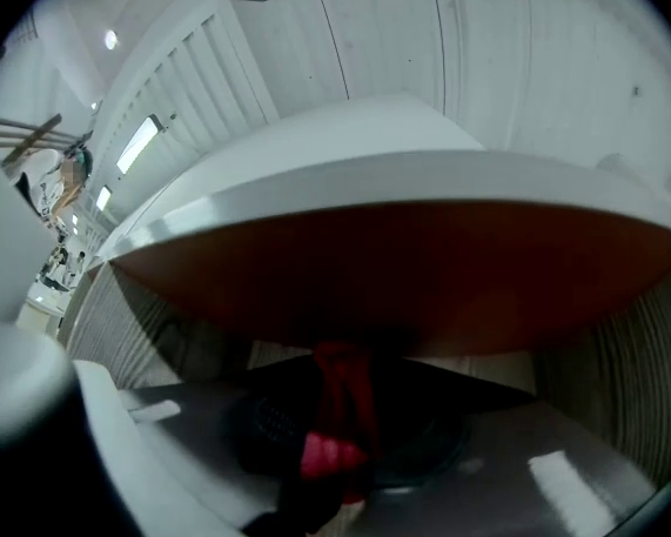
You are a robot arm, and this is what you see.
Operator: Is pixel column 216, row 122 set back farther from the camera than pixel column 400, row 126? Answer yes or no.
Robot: Yes.
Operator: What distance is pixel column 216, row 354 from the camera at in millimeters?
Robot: 120 mm.
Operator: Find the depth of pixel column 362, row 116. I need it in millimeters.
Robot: 562 mm.
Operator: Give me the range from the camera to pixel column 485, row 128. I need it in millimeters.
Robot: 934 mm.
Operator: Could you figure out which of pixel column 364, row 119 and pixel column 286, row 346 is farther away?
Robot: Pixel column 364, row 119.
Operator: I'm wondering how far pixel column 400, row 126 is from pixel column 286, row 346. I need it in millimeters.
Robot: 588 mm.
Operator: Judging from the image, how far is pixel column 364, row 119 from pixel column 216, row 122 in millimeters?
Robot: 1751 mm.
